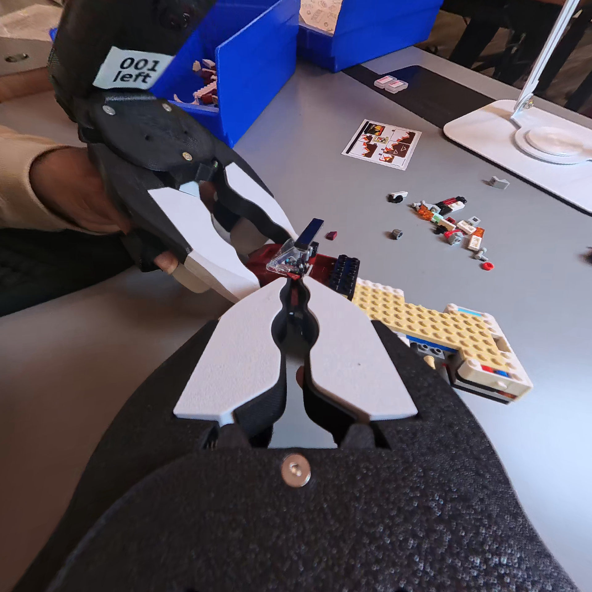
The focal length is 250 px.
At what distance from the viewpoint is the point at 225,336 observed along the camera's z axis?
0.288ft

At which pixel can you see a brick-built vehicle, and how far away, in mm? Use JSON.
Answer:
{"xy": [416, 320], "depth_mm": 158}

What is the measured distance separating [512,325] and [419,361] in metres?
0.182

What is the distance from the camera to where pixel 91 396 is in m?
0.178

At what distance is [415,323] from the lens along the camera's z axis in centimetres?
15.7

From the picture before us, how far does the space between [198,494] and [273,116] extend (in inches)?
17.89

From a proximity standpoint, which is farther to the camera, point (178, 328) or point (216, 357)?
point (178, 328)

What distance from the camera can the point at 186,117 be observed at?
0.567ft

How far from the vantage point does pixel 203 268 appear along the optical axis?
140 millimetres

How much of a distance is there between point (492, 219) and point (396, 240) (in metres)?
0.109

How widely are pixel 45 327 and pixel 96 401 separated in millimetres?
88

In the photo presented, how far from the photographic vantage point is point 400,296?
175 millimetres

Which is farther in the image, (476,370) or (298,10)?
(298,10)

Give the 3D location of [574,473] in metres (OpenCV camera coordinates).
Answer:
(0.168, 0.107, 0.150)

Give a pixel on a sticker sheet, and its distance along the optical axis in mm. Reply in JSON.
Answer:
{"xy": [381, 148], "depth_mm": 330}

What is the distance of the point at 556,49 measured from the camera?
1.242 m

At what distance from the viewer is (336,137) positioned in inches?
13.65

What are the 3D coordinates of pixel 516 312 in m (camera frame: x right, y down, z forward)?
(0.182, 0.014, 0.206)

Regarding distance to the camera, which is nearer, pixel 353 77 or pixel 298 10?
pixel 298 10
